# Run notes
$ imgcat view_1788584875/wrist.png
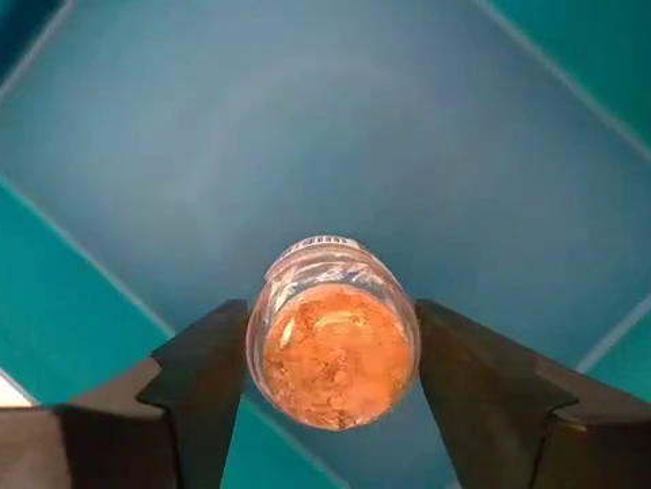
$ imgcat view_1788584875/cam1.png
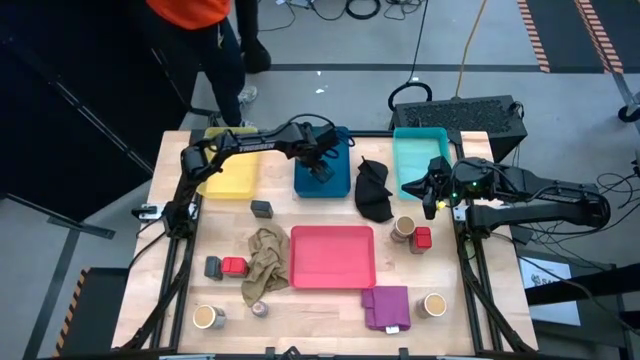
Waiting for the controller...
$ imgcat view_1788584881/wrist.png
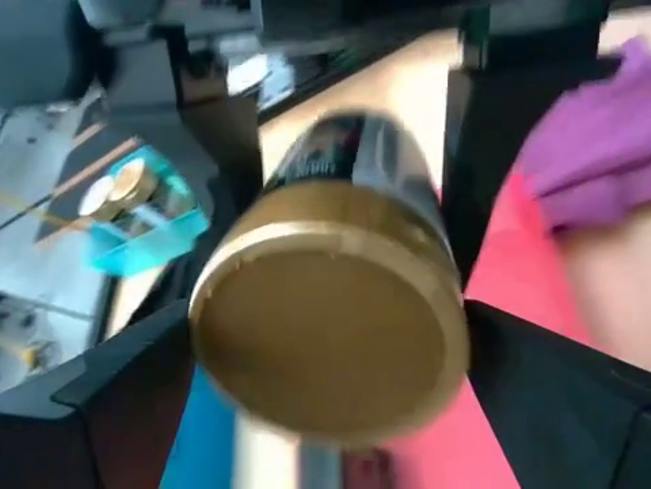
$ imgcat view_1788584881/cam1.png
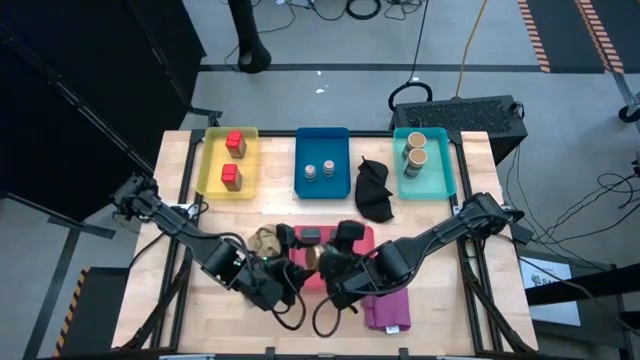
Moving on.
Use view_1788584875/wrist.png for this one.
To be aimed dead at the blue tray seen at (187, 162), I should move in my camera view up.
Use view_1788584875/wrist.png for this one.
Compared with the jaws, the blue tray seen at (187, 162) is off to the left.
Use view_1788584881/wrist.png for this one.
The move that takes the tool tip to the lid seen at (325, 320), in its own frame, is 0.3 cm to the left, 1.3 cm up and 2.2 cm back.
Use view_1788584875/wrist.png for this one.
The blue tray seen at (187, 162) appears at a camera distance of 16.5 cm.
